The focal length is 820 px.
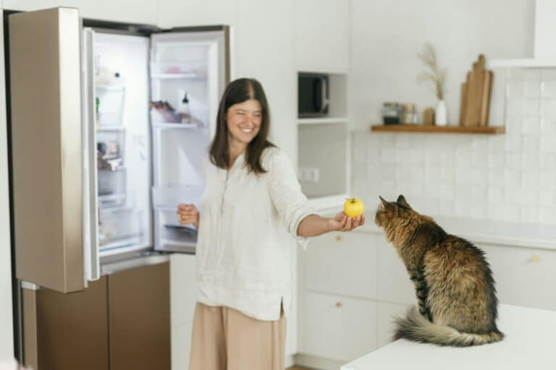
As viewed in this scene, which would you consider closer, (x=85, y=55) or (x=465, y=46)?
(x=85, y=55)

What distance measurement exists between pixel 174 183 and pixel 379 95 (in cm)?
156

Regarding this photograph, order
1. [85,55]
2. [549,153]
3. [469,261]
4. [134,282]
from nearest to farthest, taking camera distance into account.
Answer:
[469,261], [85,55], [134,282], [549,153]

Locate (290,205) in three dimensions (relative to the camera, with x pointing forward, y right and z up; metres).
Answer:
(2.76, 0.04, -0.07)

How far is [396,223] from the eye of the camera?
88.1 inches

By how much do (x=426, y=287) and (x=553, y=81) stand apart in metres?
2.37

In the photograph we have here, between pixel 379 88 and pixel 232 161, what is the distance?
1999 mm

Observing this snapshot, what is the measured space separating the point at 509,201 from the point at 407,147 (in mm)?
661

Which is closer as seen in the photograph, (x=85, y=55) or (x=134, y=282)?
(x=85, y=55)

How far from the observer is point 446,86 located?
449 cm

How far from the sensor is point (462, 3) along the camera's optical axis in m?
4.39

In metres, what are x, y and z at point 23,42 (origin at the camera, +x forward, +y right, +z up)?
(2.85, -0.88, 0.50)

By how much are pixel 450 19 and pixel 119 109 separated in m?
1.91

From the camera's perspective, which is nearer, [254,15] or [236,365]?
[236,365]

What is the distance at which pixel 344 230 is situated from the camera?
100 inches

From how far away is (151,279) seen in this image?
361cm

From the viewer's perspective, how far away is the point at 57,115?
2.70 m

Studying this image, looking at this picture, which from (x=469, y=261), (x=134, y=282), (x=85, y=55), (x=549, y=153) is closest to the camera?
(x=469, y=261)

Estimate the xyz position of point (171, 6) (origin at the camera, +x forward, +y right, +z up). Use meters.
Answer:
(3.60, -0.46, 0.78)

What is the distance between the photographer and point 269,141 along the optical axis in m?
3.01

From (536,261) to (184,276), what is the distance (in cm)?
163

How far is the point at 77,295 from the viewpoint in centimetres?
328

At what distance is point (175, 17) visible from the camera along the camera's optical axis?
11.9 ft
